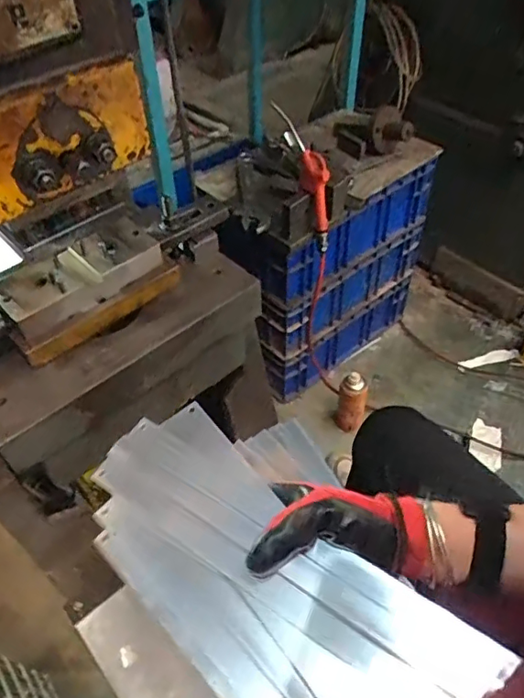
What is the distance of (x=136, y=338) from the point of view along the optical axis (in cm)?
66.1

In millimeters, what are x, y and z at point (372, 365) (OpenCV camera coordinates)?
(303, 44, 1512)

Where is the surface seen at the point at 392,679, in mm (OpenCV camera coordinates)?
(81, 205, 341)

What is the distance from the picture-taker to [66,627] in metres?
1.069

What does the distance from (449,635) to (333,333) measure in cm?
106.8

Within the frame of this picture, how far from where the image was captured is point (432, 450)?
2.088 feet

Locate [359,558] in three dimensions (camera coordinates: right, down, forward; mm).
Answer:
(67, 143, 377)

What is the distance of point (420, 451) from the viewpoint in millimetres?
641

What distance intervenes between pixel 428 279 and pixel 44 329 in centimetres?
127.9

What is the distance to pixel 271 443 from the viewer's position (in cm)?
71.0

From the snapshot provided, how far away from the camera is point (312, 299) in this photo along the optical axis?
47.49 inches

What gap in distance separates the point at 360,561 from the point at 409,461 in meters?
0.291

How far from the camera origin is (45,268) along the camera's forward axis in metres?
0.641

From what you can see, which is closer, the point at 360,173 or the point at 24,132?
the point at 24,132

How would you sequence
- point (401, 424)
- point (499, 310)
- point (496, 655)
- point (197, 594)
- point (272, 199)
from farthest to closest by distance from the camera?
point (499, 310) → point (272, 199) → point (401, 424) → point (197, 594) → point (496, 655)

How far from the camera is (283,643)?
35.8cm

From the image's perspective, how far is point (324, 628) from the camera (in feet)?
1.174

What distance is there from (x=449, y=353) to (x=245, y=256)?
27.68 inches

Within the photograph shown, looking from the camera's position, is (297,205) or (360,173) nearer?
(297,205)

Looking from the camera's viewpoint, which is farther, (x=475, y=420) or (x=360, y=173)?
(x=475, y=420)

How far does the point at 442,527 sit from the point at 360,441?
26.8cm

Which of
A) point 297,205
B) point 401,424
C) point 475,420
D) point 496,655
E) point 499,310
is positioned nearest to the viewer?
point 496,655

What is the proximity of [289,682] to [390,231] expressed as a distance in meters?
1.105
